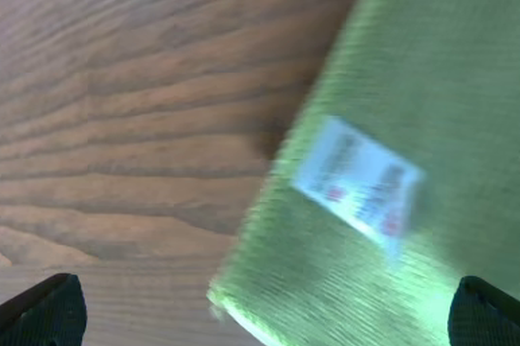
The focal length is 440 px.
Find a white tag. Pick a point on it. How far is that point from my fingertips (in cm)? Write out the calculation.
Where the fingertips would meet: at (259, 298), depth ≈ 9.5 cm
White tag: at (359, 181), depth ≈ 11.7 cm
Ahead = object depth - fingertip depth = 11.7 - 9.5 = 2.2 cm
Right of the fingertips ≈ 2.6 cm
Down from the fingertips ≈ -2.4 cm
Distance = √(ahead² + right² + down²) = √(2.2² + 2.6² + (-2.4)²) = 4.2 cm
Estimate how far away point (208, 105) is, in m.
0.15
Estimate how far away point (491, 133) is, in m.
0.10
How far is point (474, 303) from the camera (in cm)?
8.5
